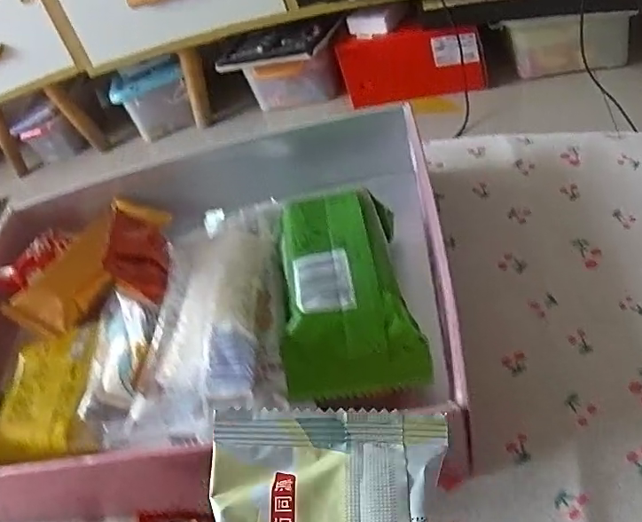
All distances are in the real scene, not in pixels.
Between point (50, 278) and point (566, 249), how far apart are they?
25.6 cm

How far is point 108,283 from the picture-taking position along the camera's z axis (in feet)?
1.092

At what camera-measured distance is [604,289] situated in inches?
10.88

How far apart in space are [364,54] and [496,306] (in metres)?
0.811

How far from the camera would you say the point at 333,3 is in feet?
3.179

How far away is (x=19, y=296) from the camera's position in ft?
1.032

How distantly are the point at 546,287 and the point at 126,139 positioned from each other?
3.648 ft

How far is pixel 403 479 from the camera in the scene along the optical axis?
13.7 cm

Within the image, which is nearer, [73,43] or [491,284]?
[491,284]

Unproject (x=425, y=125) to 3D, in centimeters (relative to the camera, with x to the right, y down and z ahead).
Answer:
(15.6, -21.0, 99.5)

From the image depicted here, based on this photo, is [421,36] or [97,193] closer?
[97,193]

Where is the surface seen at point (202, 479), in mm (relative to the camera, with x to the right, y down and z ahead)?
(-43, 78, 228)

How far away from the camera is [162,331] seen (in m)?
0.259

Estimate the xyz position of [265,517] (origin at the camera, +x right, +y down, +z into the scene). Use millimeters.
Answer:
(-12, 54, 133)

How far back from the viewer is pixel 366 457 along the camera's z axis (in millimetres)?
142

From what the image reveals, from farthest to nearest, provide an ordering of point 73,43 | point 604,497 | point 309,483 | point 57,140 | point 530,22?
point 57,140
point 73,43
point 530,22
point 604,497
point 309,483

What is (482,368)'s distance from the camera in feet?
0.863

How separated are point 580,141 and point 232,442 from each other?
0.963 feet

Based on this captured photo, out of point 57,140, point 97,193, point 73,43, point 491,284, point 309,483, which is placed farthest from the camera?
point 57,140

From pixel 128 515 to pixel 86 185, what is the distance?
20.2cm

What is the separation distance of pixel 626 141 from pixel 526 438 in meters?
0.205

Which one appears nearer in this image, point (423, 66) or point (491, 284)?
point (491, 284)

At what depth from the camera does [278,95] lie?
113.1 cm
